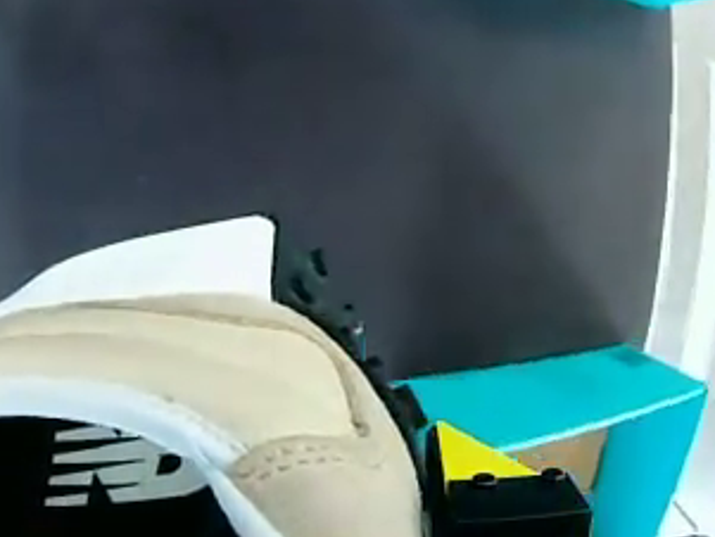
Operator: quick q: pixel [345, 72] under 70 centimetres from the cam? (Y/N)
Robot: Y
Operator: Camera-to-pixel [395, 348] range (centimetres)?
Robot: 46.2
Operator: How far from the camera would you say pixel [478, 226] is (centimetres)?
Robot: 45.3
